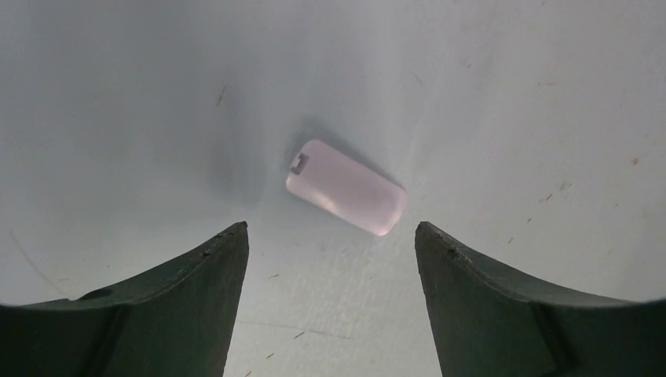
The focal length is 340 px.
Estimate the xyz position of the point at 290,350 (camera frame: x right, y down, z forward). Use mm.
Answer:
(-24, 86, 180)

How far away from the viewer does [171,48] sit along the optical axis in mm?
139

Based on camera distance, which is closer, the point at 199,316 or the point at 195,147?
the point at 199,316

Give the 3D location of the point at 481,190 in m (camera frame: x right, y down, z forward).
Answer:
(0.077, 0.001, 0.178)

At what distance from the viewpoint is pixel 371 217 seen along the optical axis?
171 mm

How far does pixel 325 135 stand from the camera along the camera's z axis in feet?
0.518

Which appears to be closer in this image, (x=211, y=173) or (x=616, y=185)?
(x=211, y=173)

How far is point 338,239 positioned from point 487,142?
91mm

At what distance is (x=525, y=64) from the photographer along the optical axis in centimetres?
16.7

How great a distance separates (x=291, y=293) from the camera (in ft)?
0.566

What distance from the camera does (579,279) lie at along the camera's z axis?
0.203 m

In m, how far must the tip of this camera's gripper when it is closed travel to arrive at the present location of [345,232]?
0.022

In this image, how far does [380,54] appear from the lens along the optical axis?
0.154 m

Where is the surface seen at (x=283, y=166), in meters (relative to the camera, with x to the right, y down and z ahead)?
(-0.024, -0.011, 0.158)

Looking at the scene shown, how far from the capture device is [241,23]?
14.2 centimetres

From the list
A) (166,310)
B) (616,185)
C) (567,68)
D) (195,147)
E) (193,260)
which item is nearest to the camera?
(166,310)

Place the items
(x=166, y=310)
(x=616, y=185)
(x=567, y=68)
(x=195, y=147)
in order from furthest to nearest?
(x=616, y=185), (x=567, y=68), (x=195, y=147), (x=166, y=310)

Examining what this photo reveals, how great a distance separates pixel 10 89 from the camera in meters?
0.133

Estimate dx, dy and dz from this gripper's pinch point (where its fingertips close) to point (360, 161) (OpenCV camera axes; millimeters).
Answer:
(14, -32, 14)

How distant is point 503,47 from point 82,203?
208 millimetres

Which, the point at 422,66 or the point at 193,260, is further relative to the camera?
the point at 422,66

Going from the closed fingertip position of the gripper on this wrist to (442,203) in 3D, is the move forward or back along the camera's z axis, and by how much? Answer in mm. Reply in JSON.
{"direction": "forward", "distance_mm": 27}

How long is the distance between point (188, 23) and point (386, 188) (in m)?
0.114

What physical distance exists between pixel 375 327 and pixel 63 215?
6.31 inches

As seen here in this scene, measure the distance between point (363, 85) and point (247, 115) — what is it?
2.15 inches

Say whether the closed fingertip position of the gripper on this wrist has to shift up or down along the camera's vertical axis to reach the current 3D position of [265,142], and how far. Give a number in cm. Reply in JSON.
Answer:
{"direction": "up", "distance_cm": 4.0}

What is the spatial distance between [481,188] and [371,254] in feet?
0.220
